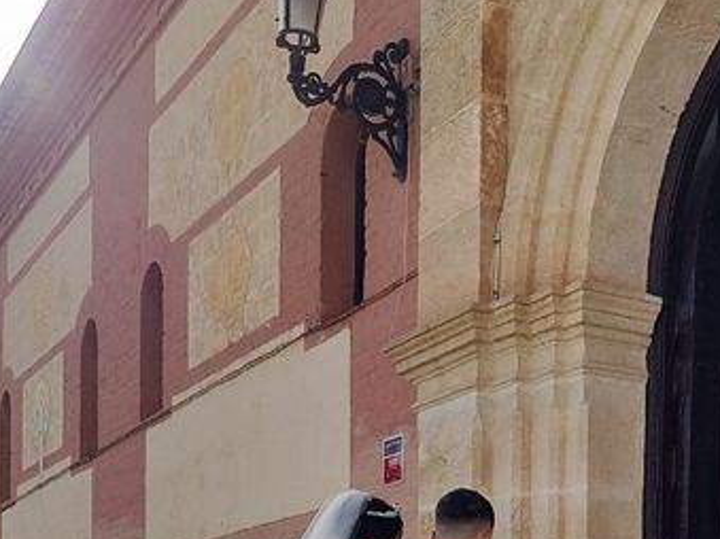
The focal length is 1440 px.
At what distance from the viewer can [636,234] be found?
5.04m

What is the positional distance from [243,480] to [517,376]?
10.8 ft

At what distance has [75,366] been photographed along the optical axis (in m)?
11.5

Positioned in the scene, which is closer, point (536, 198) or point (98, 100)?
point (536, 198)

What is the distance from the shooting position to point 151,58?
10066 millimetres

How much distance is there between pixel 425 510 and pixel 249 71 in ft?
11.8

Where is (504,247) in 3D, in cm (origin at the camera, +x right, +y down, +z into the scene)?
(52, -8, 519)

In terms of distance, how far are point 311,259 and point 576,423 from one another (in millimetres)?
2685

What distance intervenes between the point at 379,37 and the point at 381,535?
293 cm

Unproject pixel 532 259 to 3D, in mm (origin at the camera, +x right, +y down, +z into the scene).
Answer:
(608, -33, 5125)

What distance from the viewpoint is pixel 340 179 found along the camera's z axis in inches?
287

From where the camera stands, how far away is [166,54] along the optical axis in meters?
9.73

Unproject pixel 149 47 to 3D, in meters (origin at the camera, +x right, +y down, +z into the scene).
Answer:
(-1.47, -1.55, 10.12)

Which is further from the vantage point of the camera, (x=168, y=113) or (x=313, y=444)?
(x=168, y=113)

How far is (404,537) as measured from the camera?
19.5 feet

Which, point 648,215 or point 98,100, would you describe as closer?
point 648,215

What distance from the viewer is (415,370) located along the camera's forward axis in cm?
553

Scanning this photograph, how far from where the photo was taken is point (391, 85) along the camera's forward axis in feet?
20.3

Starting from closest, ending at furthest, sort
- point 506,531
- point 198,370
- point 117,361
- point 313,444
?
point 506,531 < point 313,444 < point 198,370 < point 117,361

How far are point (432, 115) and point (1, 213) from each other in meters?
9.66

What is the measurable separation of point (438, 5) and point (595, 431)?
1.88 m

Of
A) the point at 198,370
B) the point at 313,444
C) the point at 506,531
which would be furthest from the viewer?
the point at 198,370

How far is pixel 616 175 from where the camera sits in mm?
5003
